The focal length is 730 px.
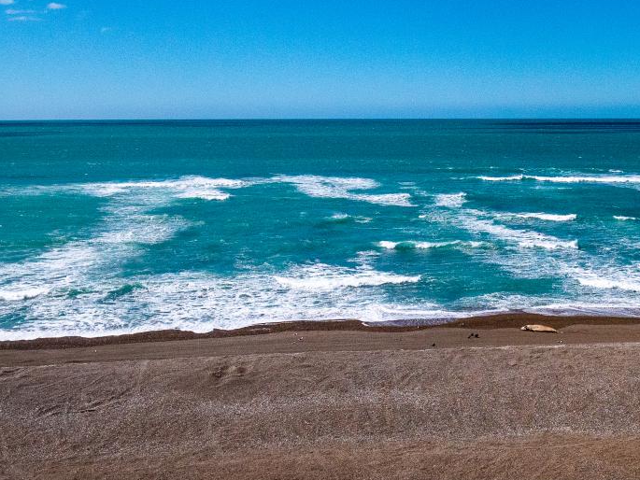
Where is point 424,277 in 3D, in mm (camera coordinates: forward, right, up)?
(23499, 3472, -1283)

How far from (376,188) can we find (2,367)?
1365 inches

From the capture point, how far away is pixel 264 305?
21.1m

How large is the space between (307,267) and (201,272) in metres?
3.50

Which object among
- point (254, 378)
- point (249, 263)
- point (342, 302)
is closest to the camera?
point (254, 378)

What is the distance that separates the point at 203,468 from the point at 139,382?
12.5ft

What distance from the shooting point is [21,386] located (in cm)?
1459

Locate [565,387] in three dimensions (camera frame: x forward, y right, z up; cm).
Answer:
(1292, 458, -274)

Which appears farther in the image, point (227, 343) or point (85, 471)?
point (227, 343)

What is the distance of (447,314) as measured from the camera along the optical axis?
64.3ft

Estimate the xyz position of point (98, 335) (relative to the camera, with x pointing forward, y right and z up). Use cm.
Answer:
(1874, -522, -243)

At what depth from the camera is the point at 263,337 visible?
59.2 ft

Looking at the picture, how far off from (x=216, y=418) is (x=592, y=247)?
19.1m

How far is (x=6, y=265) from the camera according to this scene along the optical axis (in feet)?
88.2

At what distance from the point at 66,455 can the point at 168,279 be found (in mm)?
12710

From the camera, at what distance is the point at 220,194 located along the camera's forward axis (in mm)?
45963

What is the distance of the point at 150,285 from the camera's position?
23613 millimetres

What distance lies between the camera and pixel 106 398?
545 inches

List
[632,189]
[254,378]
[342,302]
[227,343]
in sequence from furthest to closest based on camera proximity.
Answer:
[632,189]
[342,302]
[227,343]
[254,378]

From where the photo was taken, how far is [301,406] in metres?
13.0

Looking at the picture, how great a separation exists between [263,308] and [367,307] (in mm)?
2900

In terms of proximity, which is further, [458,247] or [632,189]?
[632,189]

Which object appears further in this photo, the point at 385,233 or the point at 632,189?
the point at 632,189
